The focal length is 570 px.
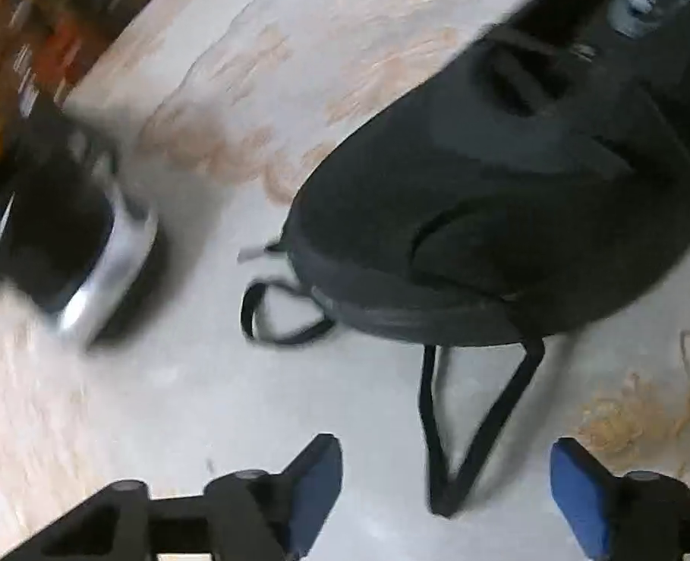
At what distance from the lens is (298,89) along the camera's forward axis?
0.328 m

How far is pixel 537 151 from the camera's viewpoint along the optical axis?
15.2 cm

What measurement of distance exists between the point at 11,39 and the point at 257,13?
93.6cm

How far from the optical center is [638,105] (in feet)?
0.449

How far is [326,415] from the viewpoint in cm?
21.1

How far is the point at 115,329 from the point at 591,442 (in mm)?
256

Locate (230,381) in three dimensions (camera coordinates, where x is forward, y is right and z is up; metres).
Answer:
(0.244, -0.051, -0.043)

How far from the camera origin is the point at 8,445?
31.9 centimetres

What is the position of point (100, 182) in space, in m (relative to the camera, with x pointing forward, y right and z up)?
(0.283, -0.134, 0.053)

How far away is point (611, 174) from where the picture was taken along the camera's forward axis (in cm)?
14.3

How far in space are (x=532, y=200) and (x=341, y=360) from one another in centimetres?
10.2

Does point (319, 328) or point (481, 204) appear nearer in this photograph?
point (481, 204)

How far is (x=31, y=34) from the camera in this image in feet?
3.489

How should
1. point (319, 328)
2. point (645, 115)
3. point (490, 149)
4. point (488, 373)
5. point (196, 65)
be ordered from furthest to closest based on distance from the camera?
point (196, 65)
point (319, 328)
point (488, 373)
point (490, 149)
point (645, 115)

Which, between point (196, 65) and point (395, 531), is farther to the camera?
point (196, 65)

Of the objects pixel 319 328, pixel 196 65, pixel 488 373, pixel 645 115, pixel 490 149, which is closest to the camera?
pixel 645 115

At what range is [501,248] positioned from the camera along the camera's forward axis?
15.7cm

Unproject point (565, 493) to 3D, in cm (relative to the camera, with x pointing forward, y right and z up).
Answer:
(11.0, 4.7, -4.7)

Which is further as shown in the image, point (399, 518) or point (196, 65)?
point (196, 65)

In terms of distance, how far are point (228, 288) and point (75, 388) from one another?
4.80 inches

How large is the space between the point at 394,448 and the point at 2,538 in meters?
0.277

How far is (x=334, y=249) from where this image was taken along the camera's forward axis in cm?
18.2

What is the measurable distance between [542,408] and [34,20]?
1.305 m
